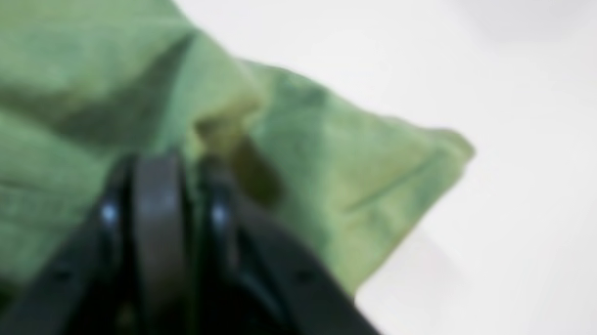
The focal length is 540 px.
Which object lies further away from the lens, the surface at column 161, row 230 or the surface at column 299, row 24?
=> surface at column 299, row 24
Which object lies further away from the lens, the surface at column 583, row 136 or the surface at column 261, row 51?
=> surface at column 583, row 136
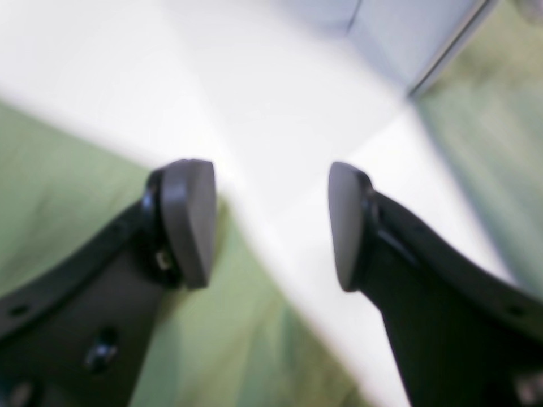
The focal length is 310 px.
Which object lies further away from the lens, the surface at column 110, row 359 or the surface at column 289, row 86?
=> surface at column 289, row 86
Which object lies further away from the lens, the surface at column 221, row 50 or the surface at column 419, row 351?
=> surface at column 221, row 50
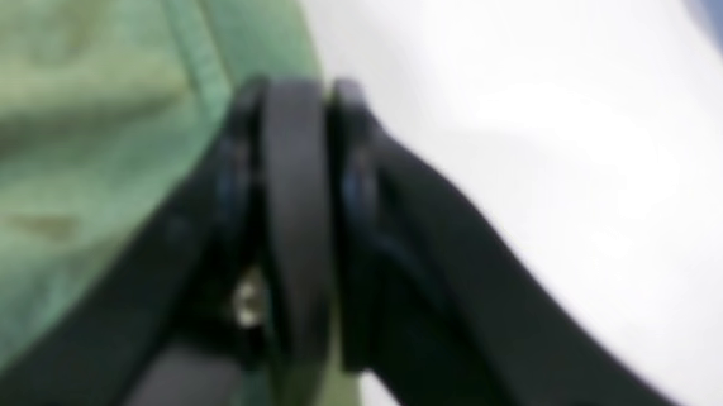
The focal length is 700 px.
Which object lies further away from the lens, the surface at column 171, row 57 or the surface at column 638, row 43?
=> surface at column 638, row 43
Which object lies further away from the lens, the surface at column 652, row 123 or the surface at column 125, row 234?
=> surface at column 652, row 123
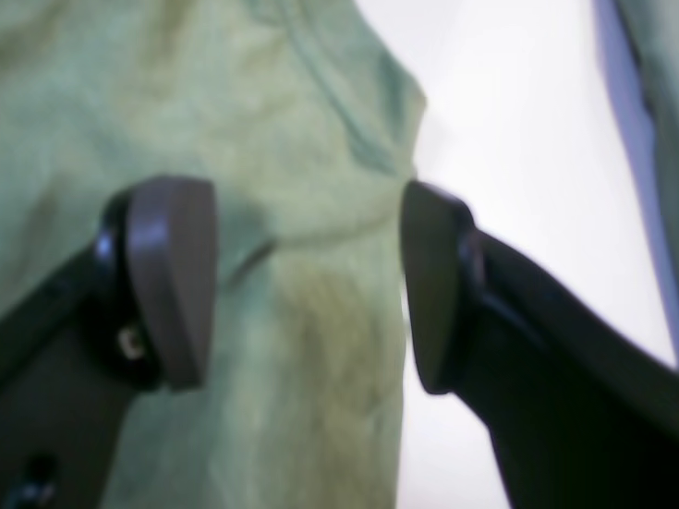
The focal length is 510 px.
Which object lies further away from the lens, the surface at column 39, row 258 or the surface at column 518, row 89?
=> surface at column 518, row 89
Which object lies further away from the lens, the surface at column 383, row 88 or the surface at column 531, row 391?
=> surface at column 383, row 88
